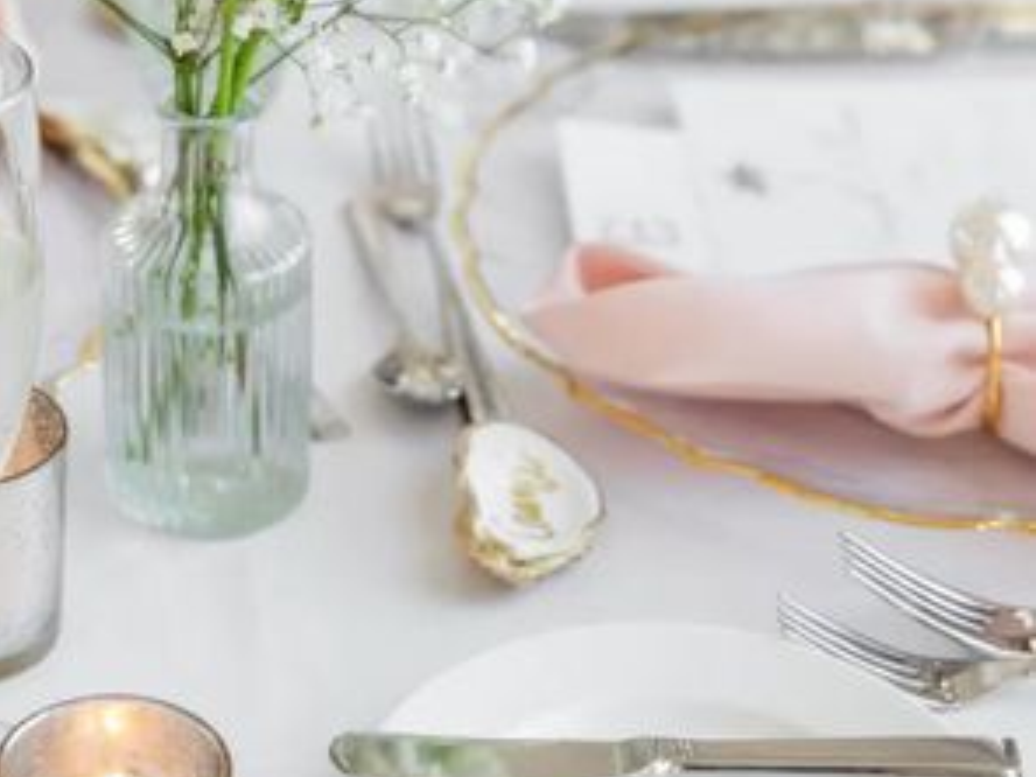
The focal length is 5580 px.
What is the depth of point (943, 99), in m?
1.86
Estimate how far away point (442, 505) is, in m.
1.65
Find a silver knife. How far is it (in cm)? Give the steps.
Pixel: (673, 764)
Edges: (337, 764), (1023, 771)
Apparent size = √((1023 − 337)² + (771 − 764)²) = 686 px
Actual size ≈ 18.6 cm
Depth = focal length × actual size / apparent size = 5580 × 18.6 / 686 = 151.3 cm
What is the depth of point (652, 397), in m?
1.68
